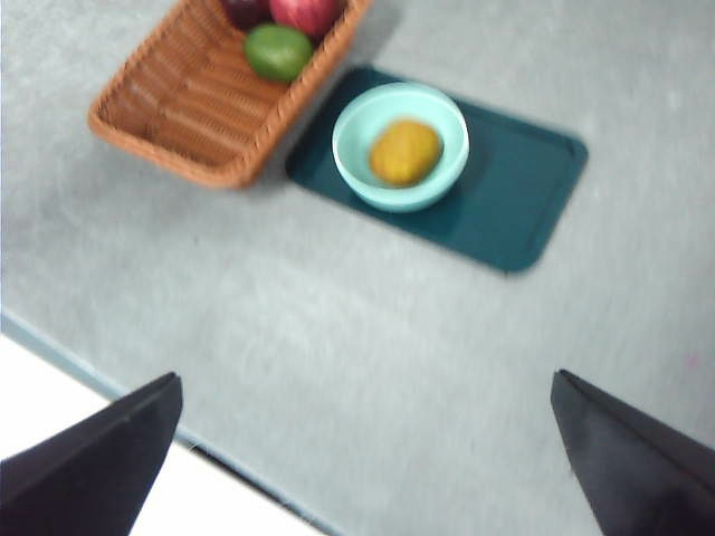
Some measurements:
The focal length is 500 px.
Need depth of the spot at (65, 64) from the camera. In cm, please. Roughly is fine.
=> 61 centimeters
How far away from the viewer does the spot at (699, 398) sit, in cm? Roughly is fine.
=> 39 centimeters
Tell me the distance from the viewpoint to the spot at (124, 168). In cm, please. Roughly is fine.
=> 54 centimeters
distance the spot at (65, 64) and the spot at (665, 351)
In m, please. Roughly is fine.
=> 0.71 meters
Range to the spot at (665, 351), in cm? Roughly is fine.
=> 41 centimeters
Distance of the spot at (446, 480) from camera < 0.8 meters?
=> Yes
